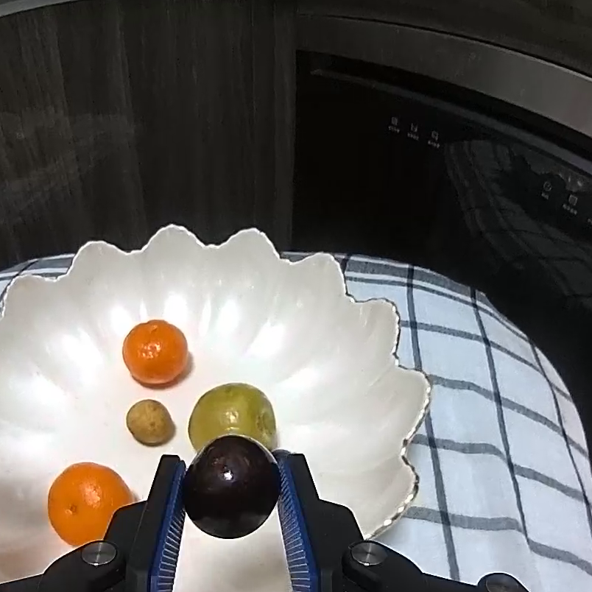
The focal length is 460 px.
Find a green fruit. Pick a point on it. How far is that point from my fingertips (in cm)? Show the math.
Where the fingertips would meet: pixel (234, 470), depth ≈ 12.9 cm
Green fruit: pixel (230, 408), depth ≈ 23.3 cm
Forward = object depth − fingertip depth = 23.3 − 12.9 = 10.4 cm
Right of the fingertips ≈ -0.1 cm
Down from the fingertips ≈ -0.4 cm
Total distance = √(forward² + right² + down²) = √(10.4² + (-0.1)² + (-0.4)²) = 10.4 cm
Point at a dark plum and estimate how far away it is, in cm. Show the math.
Pixel: (230, 484)
Edge pixels: (198, 454), (265, 520)
Span in pixels = √((265 − 198)² + (520 − 454)²) = 94 px
Real span ≈ 2.4 cm
Distance from the camera = focal length × real span / span in pixels = 460 × 2.4 / 94 = 11.7 cm
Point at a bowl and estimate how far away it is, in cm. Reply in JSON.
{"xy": [42, 388], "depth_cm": 29.7}
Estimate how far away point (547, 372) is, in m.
0.297
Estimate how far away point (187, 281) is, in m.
0.340
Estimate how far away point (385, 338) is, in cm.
25.5
